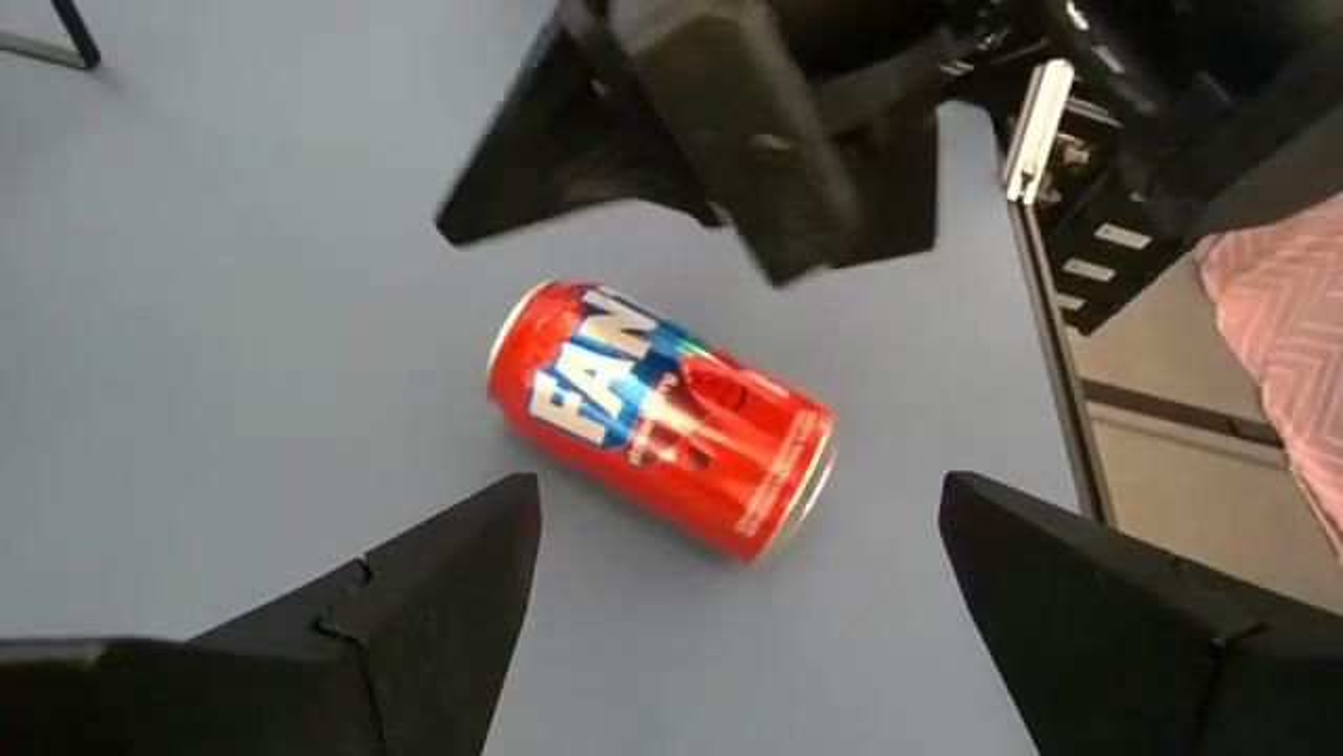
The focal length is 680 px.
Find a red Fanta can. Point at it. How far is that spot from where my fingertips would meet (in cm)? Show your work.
Where the fingertips would meet: pixel (740, 505), depth: about 11.0 cm
Red Fanta can: pixel (662, 421), depth: about 22.6 cm
Forward = object depth - fingertip depth = 22.6 - 11.0 = 11.6 cm
Right of the fingertips: about -1.5 cm
Down from the fingertips: about -0.8 cm
Straight-line distance = sqrt(forward^2 + right^2 + down^2) = sqrt(11.6^2 + (-1.5)^2 + (-0.8)^2) = 11.7 cm
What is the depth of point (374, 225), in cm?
33.5
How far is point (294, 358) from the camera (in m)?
0.285
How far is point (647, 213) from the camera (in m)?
0.392
